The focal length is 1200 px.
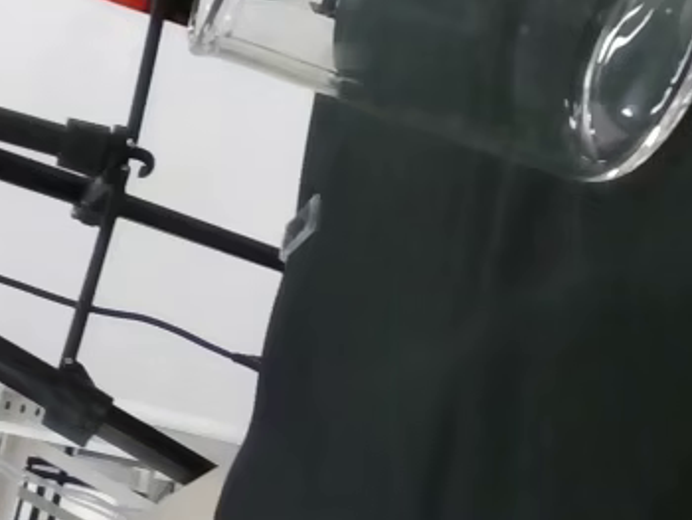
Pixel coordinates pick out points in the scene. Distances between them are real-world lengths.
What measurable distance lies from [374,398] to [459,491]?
8.6 centimetres

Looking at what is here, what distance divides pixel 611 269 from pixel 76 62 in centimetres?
205.8

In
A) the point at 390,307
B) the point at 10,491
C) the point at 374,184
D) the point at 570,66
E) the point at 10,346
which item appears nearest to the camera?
the point at 570,66

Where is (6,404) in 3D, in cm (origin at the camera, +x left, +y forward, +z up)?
(65.1, 233.3, -27.8)

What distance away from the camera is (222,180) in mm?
2154

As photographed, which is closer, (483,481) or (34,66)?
(483,481)

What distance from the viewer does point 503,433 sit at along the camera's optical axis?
286mm

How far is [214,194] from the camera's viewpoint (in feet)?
6.99

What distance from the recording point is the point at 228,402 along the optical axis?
208.1 cm

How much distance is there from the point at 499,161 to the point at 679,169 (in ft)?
0.32

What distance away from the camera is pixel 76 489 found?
325.7 cm

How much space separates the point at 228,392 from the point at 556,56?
1828 mm

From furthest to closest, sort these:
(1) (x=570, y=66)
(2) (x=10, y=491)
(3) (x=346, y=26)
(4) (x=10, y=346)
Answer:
(2) (x=10, y=491)
(4) (x=10, y=346)
(1) (x=570, y=66)
(3) (x=346, y=26)

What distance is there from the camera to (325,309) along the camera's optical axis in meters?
0.47

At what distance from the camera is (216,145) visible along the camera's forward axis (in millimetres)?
2197

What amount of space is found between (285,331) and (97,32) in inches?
73.21

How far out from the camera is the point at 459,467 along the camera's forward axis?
0.30m

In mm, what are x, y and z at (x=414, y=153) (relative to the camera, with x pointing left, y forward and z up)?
(-24, 416, 37)

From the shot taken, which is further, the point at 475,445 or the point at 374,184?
the point at 374,184

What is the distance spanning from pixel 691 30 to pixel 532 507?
10.7 centimetres

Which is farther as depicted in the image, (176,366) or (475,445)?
(176,366)

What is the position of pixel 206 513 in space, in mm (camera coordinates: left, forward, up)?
(67, 585, -123)

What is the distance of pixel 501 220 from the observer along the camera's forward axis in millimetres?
323
